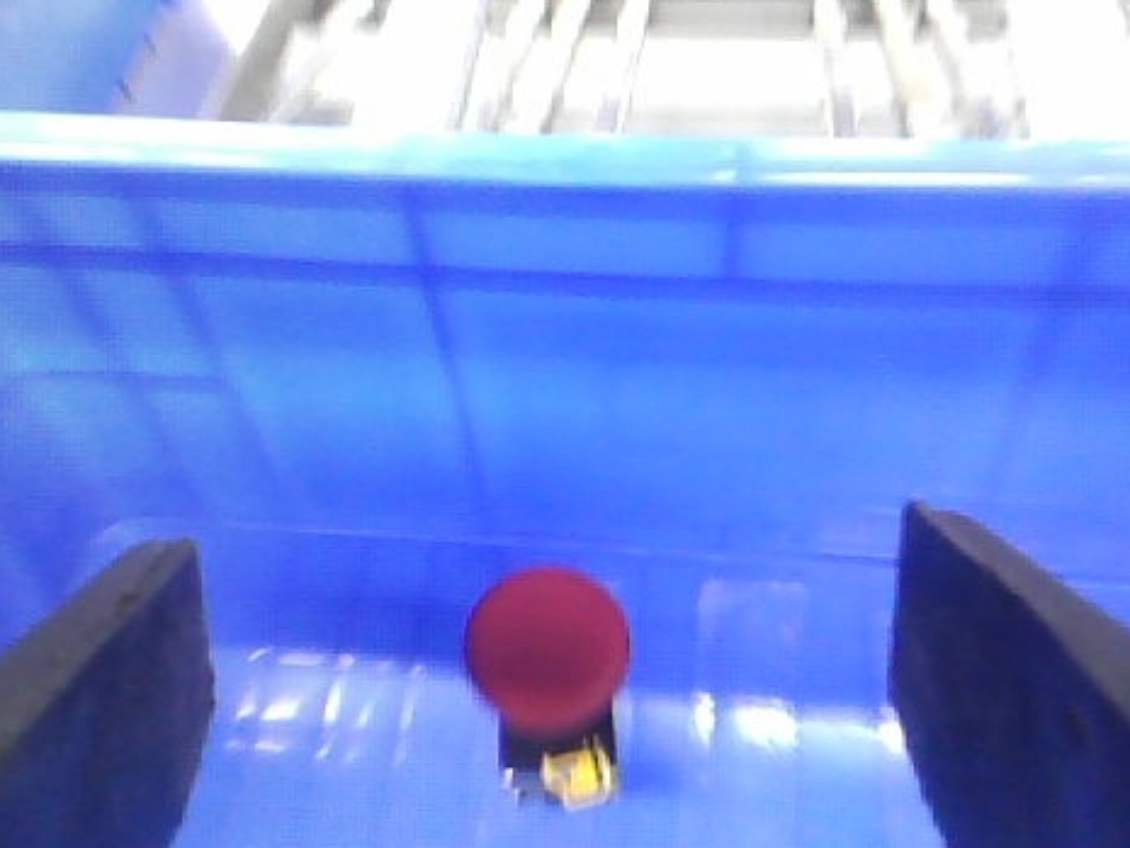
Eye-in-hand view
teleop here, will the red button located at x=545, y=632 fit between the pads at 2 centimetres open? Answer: No
